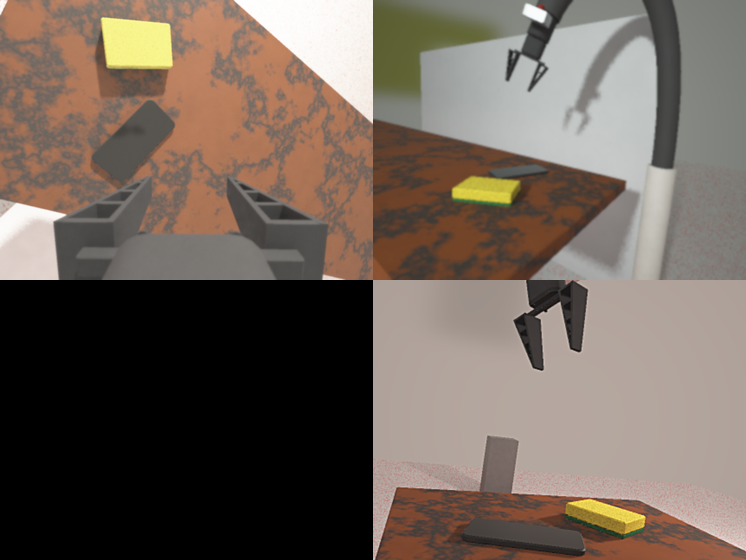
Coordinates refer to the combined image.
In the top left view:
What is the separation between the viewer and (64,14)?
0.304 m

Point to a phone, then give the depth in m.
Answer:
[134, 140], 0.359 m

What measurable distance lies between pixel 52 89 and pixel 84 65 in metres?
0.064

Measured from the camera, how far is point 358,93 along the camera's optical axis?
1627 mm

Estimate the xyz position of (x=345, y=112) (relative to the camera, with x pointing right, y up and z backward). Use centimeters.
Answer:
(47.0, 8.2, -56.9)

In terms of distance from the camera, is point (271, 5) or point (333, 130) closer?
point (333, 130)

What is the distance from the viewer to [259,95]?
0.453 metres

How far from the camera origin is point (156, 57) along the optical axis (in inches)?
13.23

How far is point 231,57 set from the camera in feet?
1.363

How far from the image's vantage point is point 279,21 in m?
1.254

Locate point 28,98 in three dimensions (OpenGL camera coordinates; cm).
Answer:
(-24.7, 6.5, -30.2)

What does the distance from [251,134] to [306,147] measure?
0.192 metres

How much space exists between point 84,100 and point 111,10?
0.158 metres

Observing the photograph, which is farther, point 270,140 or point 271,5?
point 271,5

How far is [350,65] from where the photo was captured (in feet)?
5.071

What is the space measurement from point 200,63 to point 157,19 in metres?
0.112

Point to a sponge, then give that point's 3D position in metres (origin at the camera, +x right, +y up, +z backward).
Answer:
(136, 45), at (-0.083, 0.159, -0.322)

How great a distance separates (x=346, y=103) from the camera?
0.566 metres

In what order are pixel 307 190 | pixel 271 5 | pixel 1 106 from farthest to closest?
pixel 271 5 → pixel 307 190 → pixel 1 106
